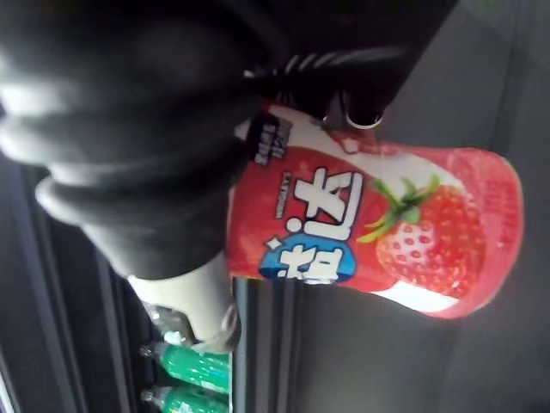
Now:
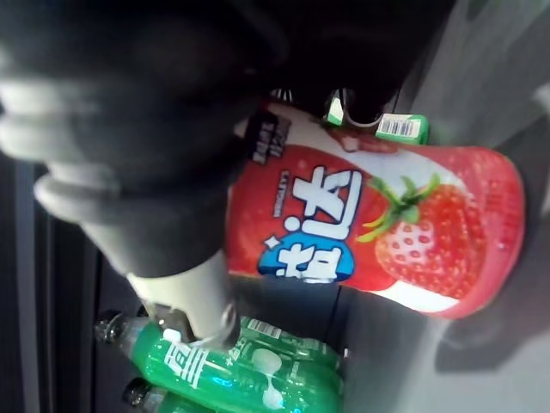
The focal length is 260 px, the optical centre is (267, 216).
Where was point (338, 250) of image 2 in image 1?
moved
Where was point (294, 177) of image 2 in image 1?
moved
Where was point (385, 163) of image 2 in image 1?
moved
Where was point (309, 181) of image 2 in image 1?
moved
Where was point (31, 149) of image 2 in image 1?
on the gripper
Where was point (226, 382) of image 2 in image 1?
hidden
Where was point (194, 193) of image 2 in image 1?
on the gripper
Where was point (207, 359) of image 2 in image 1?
hidden
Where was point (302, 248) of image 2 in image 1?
moved
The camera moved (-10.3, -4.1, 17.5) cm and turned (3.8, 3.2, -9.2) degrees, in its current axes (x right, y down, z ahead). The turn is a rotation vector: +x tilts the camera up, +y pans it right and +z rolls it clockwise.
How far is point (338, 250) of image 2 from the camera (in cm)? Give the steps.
Same point in image 1: it moved, so can't triangulate
Depth by eye ≈ 7.7 cm
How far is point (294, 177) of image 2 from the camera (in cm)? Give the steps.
Same point in image 1: it moved, so can't triangulate
Depth by eye ≈ 7.4 cm
